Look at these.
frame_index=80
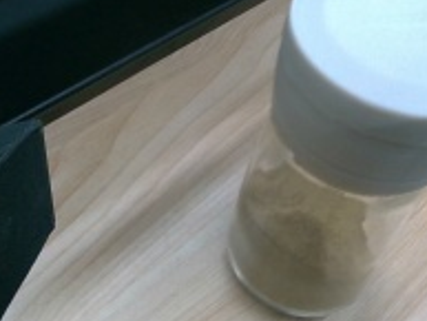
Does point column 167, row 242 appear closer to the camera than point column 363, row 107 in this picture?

No.

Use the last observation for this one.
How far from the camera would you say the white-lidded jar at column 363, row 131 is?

Approx. 10.7 cm.

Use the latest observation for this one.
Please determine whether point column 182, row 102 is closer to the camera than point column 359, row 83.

No.

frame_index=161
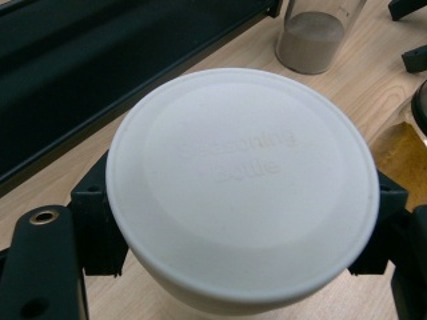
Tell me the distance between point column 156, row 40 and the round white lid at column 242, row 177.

Approx. 23.7 cm.

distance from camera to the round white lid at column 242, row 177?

Approx. 7.4 cm.

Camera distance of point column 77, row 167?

Approx. 20.3 cm.

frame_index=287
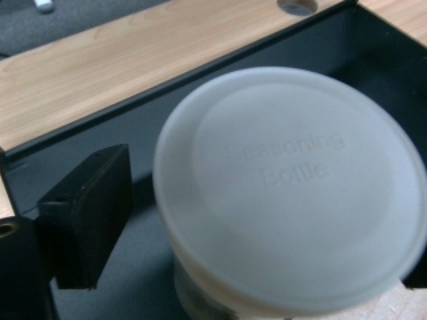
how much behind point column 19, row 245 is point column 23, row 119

Approx. 17.9 cm.

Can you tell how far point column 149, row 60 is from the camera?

Approx. 28.1 cm.

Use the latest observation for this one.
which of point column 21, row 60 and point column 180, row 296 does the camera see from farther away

Point column 21, row 60.

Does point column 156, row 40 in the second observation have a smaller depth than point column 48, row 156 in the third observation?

No.

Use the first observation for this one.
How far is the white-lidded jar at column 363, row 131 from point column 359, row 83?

Approx. 1.1 cm.

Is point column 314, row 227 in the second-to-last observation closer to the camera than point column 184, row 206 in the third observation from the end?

Yes.

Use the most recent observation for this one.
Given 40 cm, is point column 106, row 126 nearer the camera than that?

Yes.

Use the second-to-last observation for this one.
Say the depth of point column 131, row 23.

Approx. 28.4 cm.

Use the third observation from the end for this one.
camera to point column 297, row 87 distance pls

Approx. 11.2 cm.

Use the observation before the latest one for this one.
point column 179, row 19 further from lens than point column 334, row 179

Yes.

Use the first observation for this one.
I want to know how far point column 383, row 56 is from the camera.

Approx. 10.7 cm.

